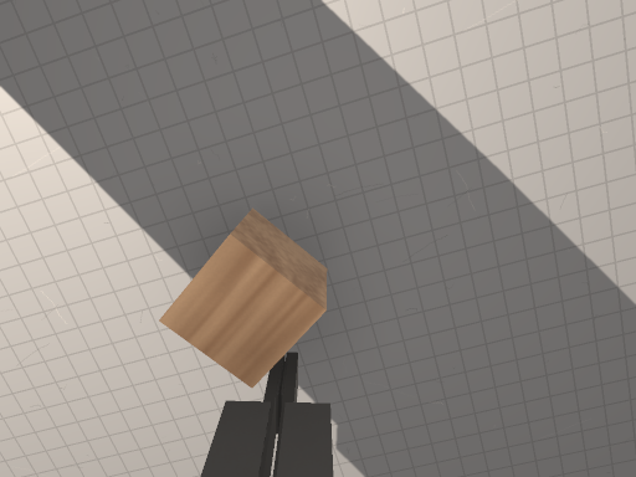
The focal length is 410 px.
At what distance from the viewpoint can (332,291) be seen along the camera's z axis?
160 millimetres

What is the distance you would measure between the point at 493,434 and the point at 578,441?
3.6 cm

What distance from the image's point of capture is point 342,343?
0.166 metres

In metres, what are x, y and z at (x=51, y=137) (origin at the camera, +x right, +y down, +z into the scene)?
(-0.095, -0.036, 0.146)

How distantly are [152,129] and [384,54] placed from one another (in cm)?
8.4

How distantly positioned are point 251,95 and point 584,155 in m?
0.118

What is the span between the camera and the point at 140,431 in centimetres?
18.0

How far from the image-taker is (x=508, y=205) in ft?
0.487

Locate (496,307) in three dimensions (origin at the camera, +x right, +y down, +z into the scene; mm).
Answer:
(69, 27, 160)

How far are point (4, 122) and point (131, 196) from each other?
0.050 meters

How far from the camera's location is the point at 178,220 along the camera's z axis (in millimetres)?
153

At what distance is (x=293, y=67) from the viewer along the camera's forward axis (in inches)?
5.42

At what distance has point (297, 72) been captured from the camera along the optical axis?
5.43 inches

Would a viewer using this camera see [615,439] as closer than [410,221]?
No

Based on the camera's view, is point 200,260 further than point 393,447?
No

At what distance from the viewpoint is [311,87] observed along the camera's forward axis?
0.139m
